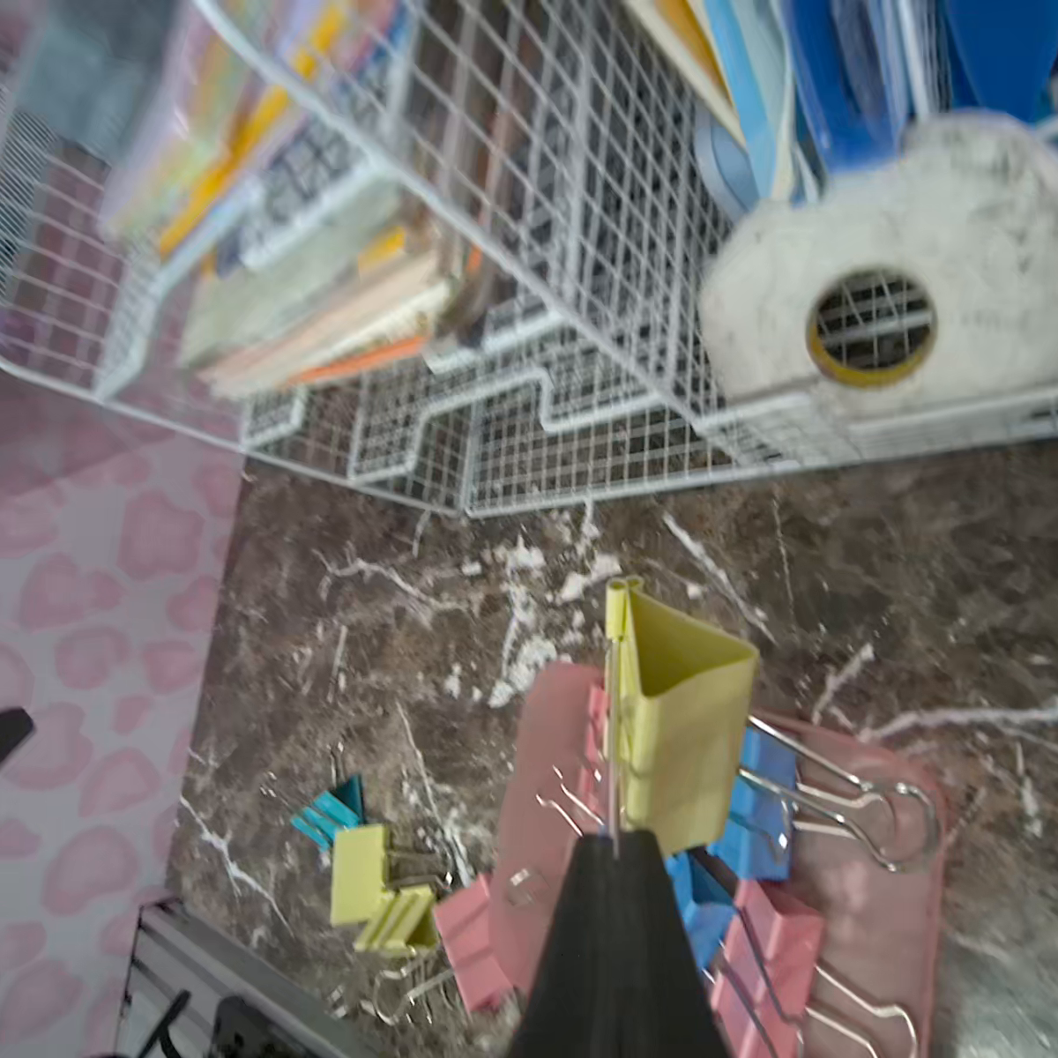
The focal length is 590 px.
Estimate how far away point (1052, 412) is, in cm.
20.8
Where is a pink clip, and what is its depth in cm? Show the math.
Position in the image: (785, 923)
Edge pixels: (723, 963), (811, 984)
Apparent size = √((811 − 723)² + (984 − 963)²) = 90 px
Actual size ≈ 3.3 cm
Depth = focal length × actual size ÷ apparent size = 590 × 3.3 ÷ 90 = 21.6 cm
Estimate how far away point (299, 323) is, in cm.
22.0
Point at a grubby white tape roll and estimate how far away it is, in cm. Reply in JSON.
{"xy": [973, 218], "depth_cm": 17.4}
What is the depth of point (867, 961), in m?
0.217
